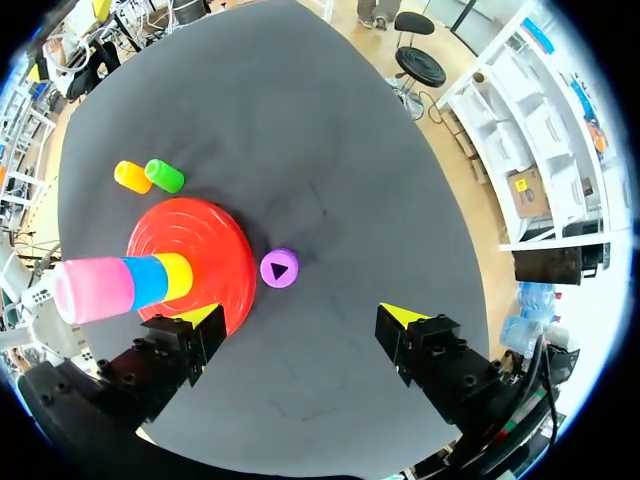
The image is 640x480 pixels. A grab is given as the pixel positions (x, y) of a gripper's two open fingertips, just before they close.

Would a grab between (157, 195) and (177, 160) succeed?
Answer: Yes

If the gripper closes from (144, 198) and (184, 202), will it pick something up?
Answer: No

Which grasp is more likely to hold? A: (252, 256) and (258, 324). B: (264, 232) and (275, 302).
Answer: B

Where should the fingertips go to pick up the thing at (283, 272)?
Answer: [[261, 247], [302, 283]]

